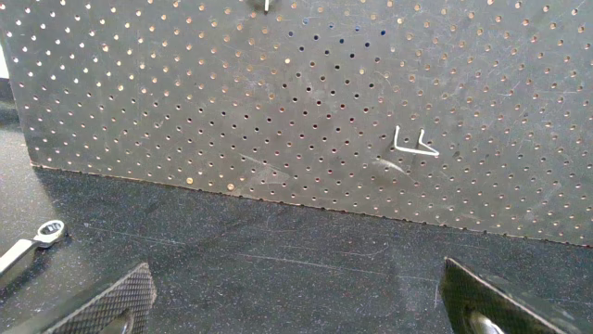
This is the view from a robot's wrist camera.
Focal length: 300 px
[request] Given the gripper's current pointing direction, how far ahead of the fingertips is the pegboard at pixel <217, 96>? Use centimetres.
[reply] 26 cm
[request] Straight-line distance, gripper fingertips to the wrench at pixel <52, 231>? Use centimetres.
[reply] 31 cm
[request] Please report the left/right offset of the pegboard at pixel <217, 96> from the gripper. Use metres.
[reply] 0.10 m left
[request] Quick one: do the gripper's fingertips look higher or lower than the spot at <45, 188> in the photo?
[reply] lower
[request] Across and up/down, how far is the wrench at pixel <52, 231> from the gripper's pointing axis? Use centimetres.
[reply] 24 cm left, 11 cm down
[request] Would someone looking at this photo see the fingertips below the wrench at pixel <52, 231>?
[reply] yes
